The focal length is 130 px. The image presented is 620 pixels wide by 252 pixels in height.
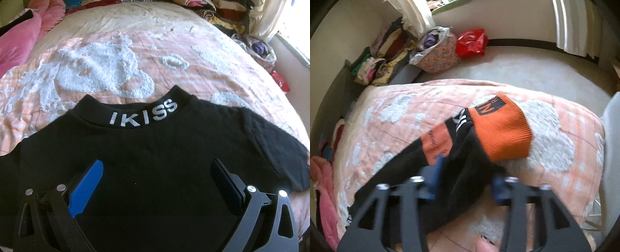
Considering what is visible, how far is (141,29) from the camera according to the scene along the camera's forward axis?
14.94 inches

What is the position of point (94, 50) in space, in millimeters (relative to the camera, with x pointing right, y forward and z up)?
(-152, 264, 188)

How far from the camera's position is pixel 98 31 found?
35.9 centimetres

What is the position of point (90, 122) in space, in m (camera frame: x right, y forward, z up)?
(-0.077, 0.144, 0.004)

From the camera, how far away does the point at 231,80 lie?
0.247 meters

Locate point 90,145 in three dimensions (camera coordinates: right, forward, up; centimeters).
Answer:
(-7.1, 13.2, -2.2)

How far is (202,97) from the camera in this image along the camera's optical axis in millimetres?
211

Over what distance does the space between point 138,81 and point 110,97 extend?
0.058 metres

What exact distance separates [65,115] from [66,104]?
4.5cm

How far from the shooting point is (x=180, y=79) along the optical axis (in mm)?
228

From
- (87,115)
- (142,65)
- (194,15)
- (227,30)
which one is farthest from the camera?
(227,30)

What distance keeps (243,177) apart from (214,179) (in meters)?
0.079

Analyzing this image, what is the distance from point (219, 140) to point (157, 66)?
17.9 cm

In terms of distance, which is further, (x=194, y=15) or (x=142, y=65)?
(x=194, y=15)

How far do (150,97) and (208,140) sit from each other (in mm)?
104

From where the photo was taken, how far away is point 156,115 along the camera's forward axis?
0.531ft

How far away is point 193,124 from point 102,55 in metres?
0.245

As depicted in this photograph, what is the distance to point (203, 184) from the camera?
12.9 centimetres

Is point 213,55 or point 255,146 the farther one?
point 213,55

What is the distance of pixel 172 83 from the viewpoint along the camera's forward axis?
0.718 feet

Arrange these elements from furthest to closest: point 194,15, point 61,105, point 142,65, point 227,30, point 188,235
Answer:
1. point 227,30
2. point 194,15
3. point 142,65
4. point 61,105
5. point 188,235

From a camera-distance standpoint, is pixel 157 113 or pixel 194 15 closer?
pixel 157 113

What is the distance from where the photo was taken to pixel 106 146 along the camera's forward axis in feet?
0.443
